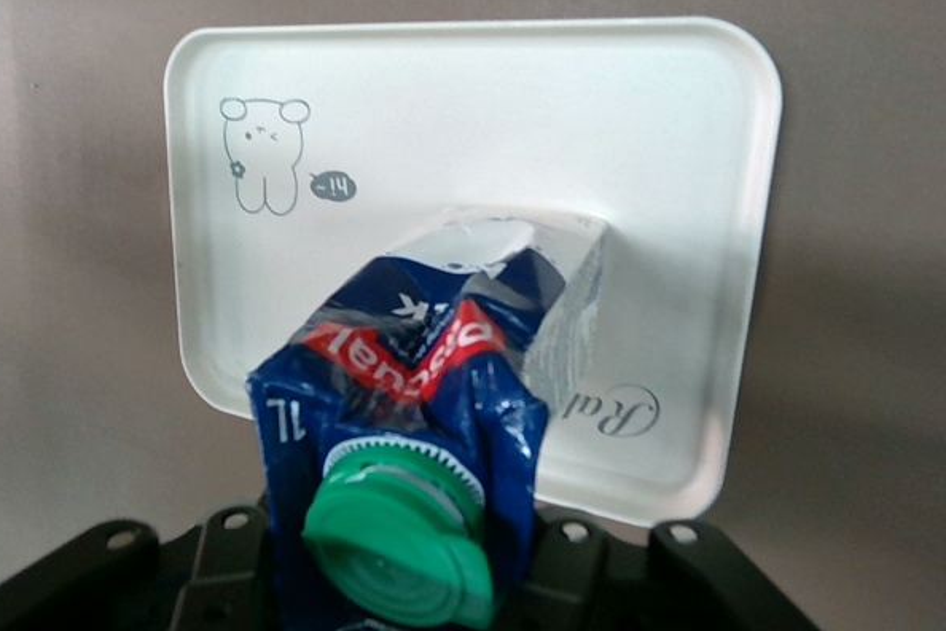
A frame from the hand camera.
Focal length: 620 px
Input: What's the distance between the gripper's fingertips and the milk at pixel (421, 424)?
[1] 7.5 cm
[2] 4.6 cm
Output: [1] 7.5 cm
